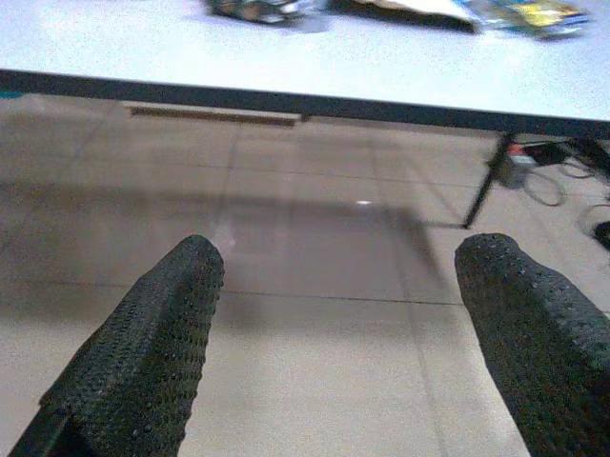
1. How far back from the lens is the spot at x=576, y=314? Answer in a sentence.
Measured from the camera, the spot at x=576, y=314 is 6.4 centimeters away.
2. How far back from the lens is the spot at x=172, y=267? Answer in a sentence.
Measured from the camera, the spot at x=172, y=267 is 8.1 centimeters away.
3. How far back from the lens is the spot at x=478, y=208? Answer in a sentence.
Measured from the camera, the spot at x=478, y=208 is 121.3 centimeters away.
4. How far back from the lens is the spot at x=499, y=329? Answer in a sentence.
Measured from the camera, the spot at x=499, y=329 is 8.1 centimeters away.
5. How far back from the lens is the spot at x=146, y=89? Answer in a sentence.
Measured from the camera, the spot at x=146, y=89 is 30.0 centimeters away.
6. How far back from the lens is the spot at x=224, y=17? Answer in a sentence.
Measured from the camera, the spot at x=224, y=17 is 42.2 centimeters away.
